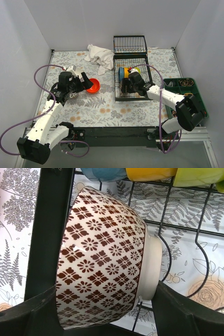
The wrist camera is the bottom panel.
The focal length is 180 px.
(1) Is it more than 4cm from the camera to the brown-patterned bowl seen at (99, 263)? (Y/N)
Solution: Y.
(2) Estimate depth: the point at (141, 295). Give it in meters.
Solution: I'd say 0.125m.
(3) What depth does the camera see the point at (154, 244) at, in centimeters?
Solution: About 12.0cm from the camera.
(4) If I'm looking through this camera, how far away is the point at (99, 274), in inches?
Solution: About 3.8in from the camera.
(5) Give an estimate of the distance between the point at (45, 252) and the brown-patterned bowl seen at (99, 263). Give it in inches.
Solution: I'd say 3.9in.
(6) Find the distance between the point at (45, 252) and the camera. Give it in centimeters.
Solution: It's roughly 17.7cm from the lens.
